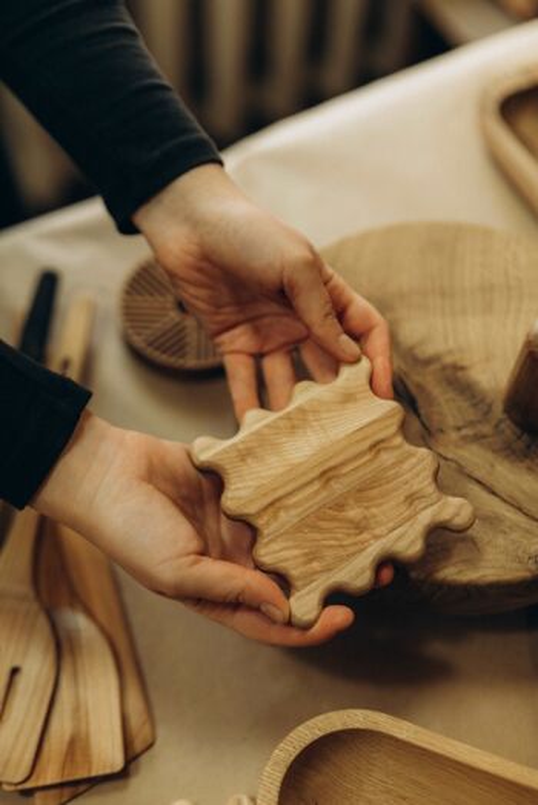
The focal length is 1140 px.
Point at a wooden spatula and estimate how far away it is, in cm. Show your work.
Position in the image: (77, 685)
Endpoints: (49, 523), (83, 778)
Size in pixels = √((83 - 49)² + (778 - 523)²) = 257 px
Physical size ≈ 13.2 cm
Depth = focal length · physical size / size in pixels = 1140 · 13.2 / 257 = 58.6 cm
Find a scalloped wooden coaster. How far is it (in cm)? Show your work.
Position in the image: (329, 487)
Endpoints: (200, 438), (458, 530)
Size in pixels = √((458 - 200)² + (530 - 438)²) = 274 px
Physical size ≈ 13.3 cm
Depth = focal length · physical size / size in pixels = 1140 · 13.3 / 274 = 55.3 cm
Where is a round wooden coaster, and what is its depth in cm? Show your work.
Position in the image: (163, 324)
Endpoints: (129, 277), (199, 371)
Size in pixels = √((199 - 129)² + (371 - 277)²) = 117 px
Physical size ≈ 7.3 cm
Depth = focal length · physical size / size in pixels = 1140 · 7.3 / 117 = 71.1 cm
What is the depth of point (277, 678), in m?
0.611
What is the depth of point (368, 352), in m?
0.610
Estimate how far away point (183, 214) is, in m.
0.671
